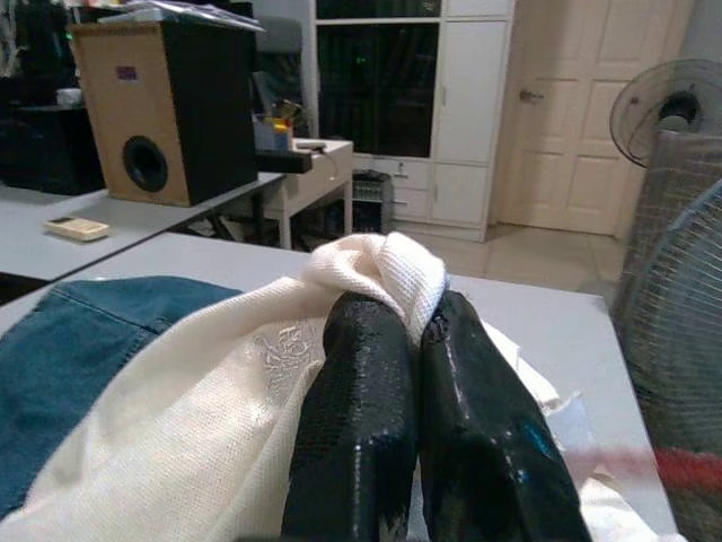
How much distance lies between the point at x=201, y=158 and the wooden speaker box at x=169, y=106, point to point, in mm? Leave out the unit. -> 108
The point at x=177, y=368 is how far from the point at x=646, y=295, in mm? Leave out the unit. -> 585
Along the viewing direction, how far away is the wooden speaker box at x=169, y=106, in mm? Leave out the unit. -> 828
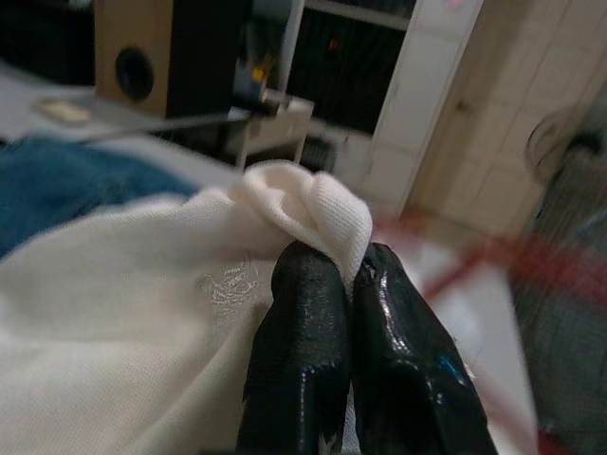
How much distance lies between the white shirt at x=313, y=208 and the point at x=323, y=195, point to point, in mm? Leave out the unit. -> 3
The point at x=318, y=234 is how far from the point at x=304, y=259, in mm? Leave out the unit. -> 8
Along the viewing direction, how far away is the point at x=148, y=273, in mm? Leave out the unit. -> 112
